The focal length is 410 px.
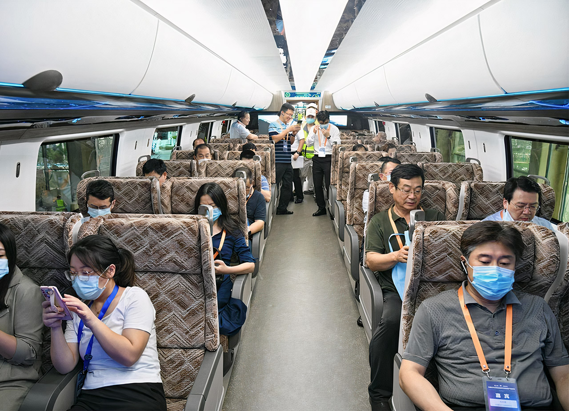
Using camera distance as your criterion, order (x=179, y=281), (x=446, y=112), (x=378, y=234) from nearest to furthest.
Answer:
1. (x=179, y=281)
2. (x=378, y=234)
3. (x=446, y=112)

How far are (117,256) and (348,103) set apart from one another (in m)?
12.5

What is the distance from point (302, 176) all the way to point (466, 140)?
12.6ft

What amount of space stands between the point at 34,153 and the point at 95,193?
0.90 m

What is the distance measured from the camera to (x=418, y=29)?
3.99 m

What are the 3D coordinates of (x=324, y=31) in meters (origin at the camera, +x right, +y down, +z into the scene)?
(0.44, -1.91, 4.54)

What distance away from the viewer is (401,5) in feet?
11.0

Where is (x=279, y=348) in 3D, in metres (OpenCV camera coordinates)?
(-0.04, 1.24, 3.58)

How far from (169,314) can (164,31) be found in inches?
91.8

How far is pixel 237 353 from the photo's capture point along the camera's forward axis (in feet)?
11.4

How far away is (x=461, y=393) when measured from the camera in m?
1.88

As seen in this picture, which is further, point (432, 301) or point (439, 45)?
point (439, 45)

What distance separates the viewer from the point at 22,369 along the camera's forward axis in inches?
79.0

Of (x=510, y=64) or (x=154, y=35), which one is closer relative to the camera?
(x=510, y=64)

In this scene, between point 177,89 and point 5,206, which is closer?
point 5,206

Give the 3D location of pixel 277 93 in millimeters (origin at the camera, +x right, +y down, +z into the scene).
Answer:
(-312, -4784, 17547)

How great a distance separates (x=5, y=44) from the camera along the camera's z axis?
1.91 m

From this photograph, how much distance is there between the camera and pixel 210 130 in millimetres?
14078

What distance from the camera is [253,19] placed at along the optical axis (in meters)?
3.88

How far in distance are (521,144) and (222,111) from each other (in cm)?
735

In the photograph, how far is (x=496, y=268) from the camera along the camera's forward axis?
1868 millimetres

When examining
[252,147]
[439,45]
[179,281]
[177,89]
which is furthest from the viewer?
[252,147]

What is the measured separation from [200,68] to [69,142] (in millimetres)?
1824
